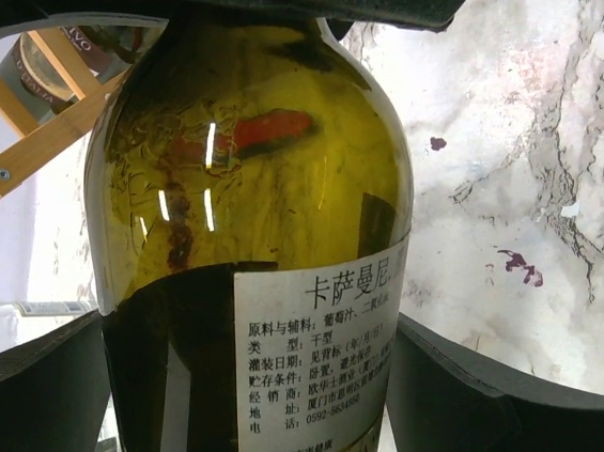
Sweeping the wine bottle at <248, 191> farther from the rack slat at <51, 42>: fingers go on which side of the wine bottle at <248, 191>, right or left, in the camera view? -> left
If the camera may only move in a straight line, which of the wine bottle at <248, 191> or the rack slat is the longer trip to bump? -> the rack slat
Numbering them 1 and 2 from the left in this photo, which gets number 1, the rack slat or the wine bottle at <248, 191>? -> the rack slat
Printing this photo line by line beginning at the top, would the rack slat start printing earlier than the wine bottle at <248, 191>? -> yes
